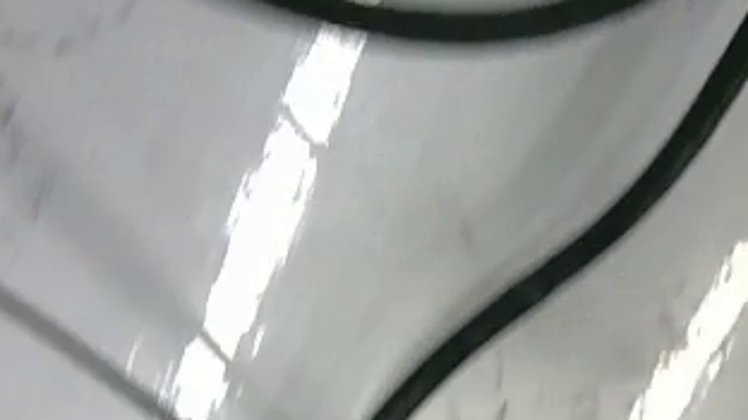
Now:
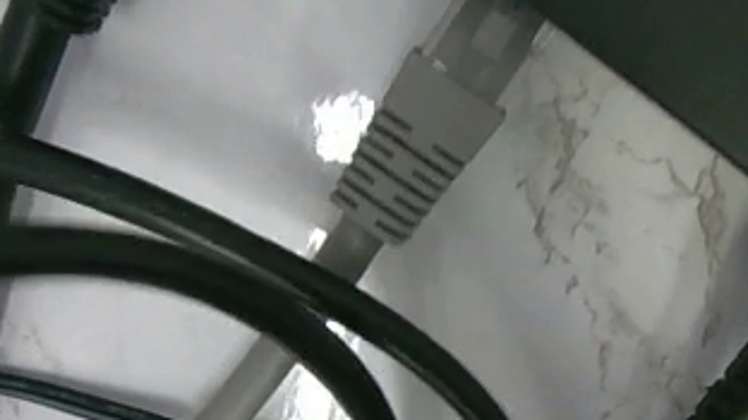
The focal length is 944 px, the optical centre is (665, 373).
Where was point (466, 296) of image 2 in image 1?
out of view
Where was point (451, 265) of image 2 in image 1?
out of view
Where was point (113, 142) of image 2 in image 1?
out of view
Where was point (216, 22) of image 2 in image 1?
out of view
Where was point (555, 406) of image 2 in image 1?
out of view
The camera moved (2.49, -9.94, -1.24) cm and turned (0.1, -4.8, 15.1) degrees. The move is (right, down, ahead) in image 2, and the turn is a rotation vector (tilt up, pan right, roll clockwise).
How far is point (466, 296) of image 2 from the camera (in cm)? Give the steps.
In image 1: out of view, so can't triangulate
Estimated depth ≈ 13.7 cm
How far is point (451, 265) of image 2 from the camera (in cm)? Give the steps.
In image 1: out of view, so can't triangulate
Estimated depth ≈ 13.5 cm
